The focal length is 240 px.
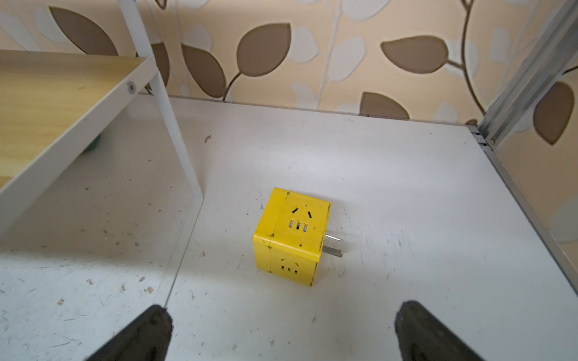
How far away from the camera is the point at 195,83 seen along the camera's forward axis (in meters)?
0.464

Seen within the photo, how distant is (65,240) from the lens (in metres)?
0.247

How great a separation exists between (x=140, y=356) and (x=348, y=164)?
0.318 meters

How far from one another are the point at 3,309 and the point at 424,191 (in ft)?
1.542

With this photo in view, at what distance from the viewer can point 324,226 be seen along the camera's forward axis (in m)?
0.208

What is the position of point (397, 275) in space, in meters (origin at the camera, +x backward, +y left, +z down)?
(-0.245, -0.111, 0.091)

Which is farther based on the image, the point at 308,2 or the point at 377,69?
the point at 377,69

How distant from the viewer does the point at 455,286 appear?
24.2 cm

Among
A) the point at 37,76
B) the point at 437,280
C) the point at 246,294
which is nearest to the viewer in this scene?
the point at 37,76

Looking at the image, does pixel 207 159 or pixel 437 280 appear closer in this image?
pixel 437 280

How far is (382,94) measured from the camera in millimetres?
438

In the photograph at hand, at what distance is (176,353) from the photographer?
188mm

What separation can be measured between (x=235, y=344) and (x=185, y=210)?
15.3 centimetres

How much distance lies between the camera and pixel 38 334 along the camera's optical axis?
0.191 metres

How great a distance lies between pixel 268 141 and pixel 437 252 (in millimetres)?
263

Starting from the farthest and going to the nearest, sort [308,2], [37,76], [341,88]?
[341,88], [308,2], [37,76]

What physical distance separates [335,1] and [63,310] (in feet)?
1.559

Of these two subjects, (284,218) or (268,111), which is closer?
(284,218)

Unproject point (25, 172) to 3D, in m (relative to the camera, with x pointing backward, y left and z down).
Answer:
(-0.095, 0.112, -0.003)

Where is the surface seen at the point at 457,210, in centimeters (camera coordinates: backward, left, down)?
(-30.7, -21.3, 3.6)

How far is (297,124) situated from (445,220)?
0.253 m

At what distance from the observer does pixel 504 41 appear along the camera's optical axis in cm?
36.7

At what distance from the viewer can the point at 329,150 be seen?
0.370 m
